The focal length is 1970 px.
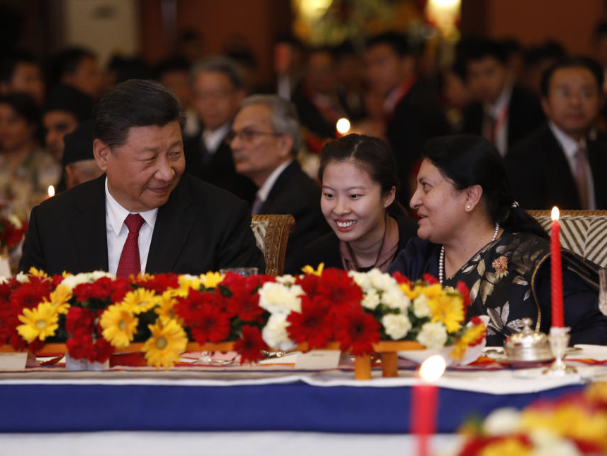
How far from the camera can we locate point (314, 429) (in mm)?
4254

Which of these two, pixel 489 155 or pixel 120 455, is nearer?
pixel 120 455

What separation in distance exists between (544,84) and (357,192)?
412cm

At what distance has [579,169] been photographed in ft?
36.6

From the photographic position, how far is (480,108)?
16292 mm

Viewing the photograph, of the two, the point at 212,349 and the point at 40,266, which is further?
the point at 40,266

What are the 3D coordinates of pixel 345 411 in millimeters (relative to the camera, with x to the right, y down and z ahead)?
(89, 391, 4223)

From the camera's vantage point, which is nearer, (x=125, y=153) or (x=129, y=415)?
(x=129, y=415)

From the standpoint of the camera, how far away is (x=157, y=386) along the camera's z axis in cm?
442

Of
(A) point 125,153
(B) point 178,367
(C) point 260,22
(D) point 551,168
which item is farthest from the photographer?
(C) point 260,22

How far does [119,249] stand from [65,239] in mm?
195

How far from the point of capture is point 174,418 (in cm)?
433

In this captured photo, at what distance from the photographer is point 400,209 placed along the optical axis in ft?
26.9

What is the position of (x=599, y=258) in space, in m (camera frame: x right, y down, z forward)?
(1.05, 0.11, 7.04)

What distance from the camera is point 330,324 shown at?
4.38m

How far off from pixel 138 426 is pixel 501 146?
11.0m

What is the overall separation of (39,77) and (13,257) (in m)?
7.40

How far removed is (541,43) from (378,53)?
7.25 meters

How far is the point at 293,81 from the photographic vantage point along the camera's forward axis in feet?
65.2

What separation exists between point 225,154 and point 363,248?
4.92m

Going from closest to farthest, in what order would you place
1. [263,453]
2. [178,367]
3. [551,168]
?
[263,453]
[178,367]
[551,168]

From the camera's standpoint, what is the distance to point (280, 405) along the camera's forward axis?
4273 mm

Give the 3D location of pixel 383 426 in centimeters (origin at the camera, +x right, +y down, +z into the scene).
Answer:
(17, 42, 418)
